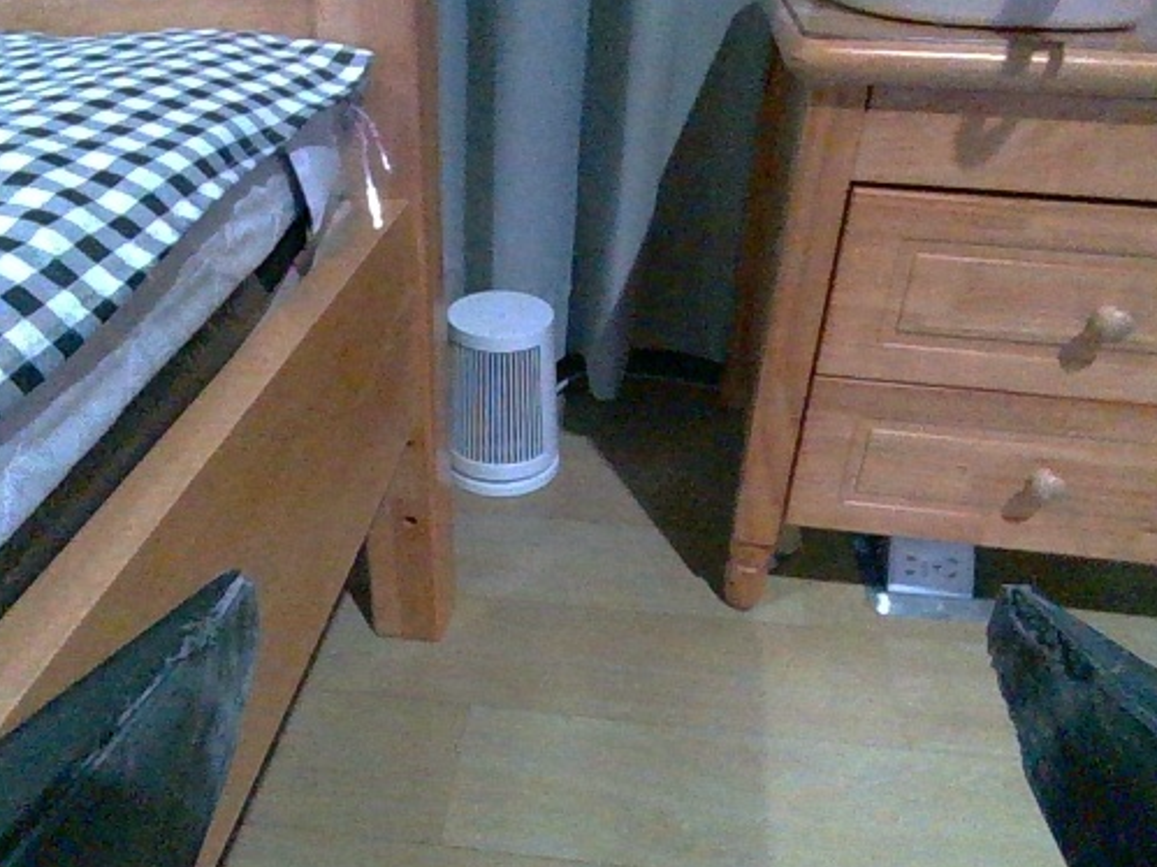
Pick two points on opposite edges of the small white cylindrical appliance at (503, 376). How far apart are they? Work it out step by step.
Actual size ≈ 21.6 cm
Opposite edges: (503, 290), (503, 494)
Size in pixels = 494 - 290 = 204 px
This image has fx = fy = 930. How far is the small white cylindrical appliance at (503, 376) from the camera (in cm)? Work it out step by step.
Depth = focal length * actual size / size in pixels = 930 * 21.6 / 204 = 98.5 cm
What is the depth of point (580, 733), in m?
0.74
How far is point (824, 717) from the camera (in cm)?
74.8
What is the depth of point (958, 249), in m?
0.64
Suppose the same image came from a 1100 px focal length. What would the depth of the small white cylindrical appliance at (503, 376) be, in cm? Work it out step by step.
Depth = focal length * actual size / size in pixels = 1100 * 21.6 / 204 = 116.5 cm
